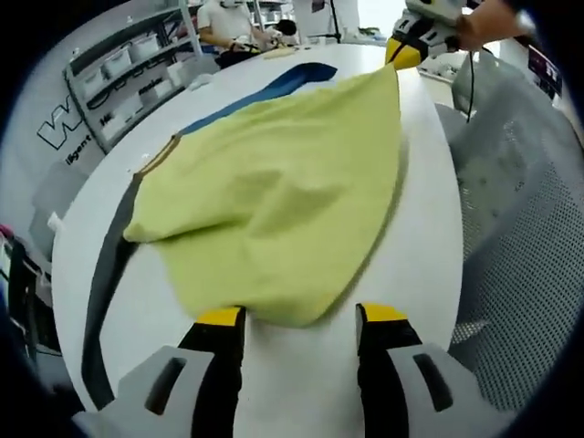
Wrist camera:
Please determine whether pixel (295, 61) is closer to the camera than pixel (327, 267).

no

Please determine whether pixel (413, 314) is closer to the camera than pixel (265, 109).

yes

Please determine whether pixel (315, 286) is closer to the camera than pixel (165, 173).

yes

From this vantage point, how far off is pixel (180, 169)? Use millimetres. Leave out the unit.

251

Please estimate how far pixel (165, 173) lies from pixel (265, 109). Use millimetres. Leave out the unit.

197

